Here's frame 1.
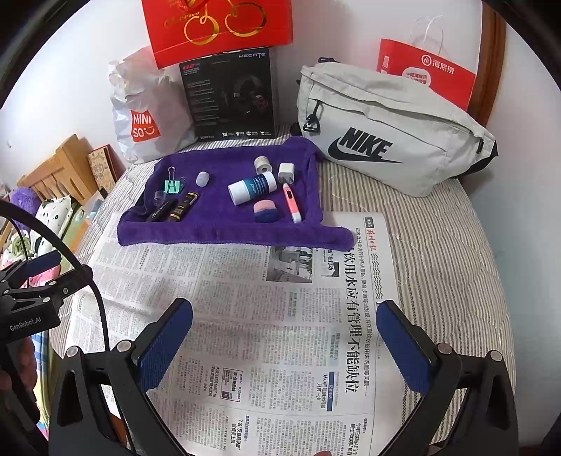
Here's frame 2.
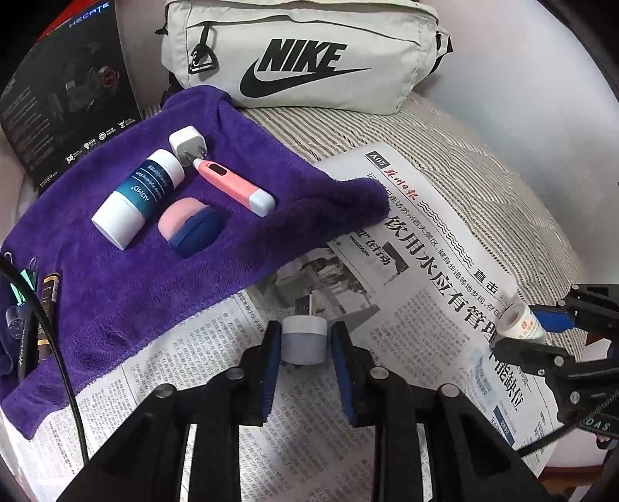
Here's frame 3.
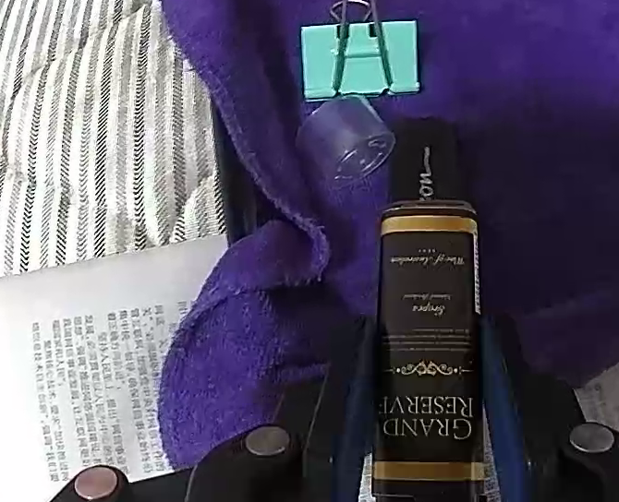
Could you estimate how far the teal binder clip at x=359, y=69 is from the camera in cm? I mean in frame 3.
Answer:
19
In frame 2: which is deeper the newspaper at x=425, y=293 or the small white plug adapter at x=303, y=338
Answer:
newspaper
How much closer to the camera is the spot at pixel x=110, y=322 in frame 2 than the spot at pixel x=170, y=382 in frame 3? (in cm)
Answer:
5
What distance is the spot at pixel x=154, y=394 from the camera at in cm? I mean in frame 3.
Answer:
17
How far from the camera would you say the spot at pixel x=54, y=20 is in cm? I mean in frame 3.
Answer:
24
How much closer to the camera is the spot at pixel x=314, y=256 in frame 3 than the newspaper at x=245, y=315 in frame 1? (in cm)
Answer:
9
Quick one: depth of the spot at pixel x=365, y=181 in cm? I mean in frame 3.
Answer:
19
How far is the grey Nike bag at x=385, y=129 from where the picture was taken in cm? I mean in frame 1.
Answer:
31
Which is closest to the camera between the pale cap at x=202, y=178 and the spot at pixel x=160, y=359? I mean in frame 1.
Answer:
spot at pixel x=160, y=359
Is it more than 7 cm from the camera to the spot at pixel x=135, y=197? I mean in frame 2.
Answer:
yep
